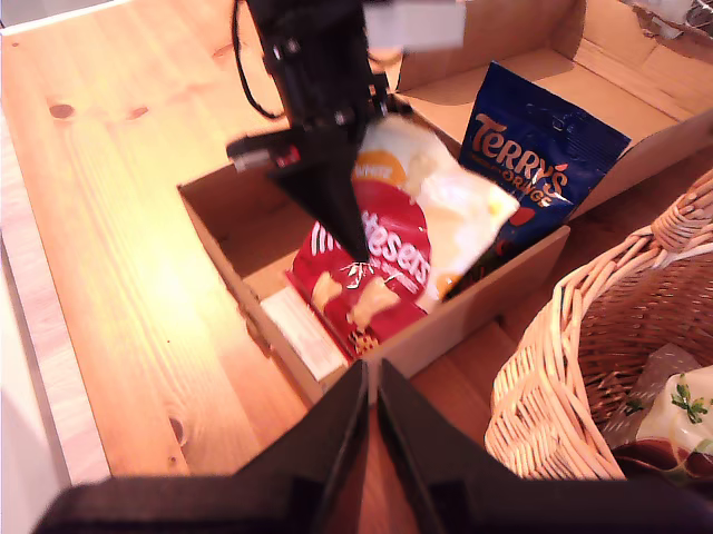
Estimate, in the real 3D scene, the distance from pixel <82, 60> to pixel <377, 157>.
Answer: 48.6 cm.
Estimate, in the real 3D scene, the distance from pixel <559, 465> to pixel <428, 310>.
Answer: 12.5 cm.
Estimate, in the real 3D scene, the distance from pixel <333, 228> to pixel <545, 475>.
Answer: 18.2 cm.
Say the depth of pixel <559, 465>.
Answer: 20.7 cm.
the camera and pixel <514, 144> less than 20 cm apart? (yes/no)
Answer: No.
